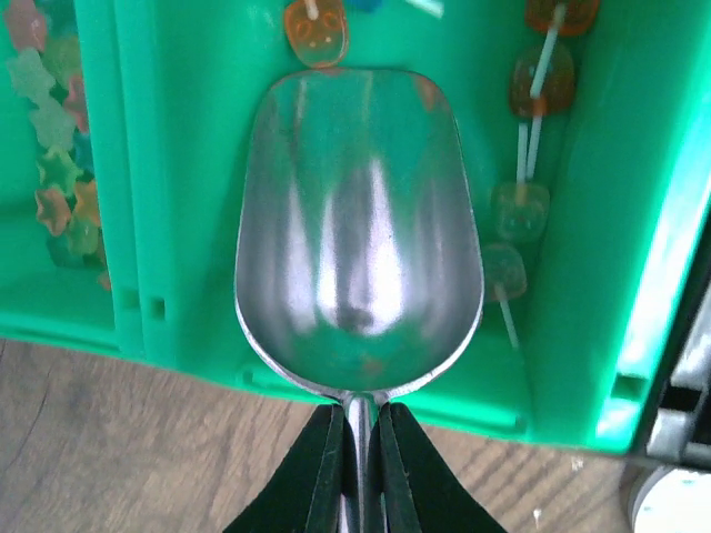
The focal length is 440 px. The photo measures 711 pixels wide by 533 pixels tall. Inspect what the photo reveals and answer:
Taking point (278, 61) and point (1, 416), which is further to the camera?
point (1, 416)

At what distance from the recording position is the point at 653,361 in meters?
0.09

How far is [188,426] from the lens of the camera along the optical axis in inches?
9.13

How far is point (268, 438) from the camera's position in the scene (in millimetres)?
222

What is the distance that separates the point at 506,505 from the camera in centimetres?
20.6

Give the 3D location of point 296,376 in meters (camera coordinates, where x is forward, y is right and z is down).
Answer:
(0.089, -0.013, 0.022)

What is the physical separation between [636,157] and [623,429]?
5.9cm

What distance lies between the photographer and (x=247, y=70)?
12.8 centimetres

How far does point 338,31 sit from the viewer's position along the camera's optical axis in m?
0.14

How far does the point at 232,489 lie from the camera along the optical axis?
24.0 cm

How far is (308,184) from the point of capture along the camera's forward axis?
0.12 metres

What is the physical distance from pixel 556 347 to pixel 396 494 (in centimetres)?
8.2

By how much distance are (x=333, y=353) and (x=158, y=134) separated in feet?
0.21

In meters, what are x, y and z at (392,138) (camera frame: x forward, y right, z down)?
(0.130, 0.010, -0.039)

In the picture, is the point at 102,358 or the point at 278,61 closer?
the point at 278,61

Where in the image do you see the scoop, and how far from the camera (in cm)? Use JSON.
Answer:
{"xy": [356, 244], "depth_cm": 11.6}

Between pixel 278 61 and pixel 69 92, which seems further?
pixel 69 92

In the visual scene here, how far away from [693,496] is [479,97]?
185 mm
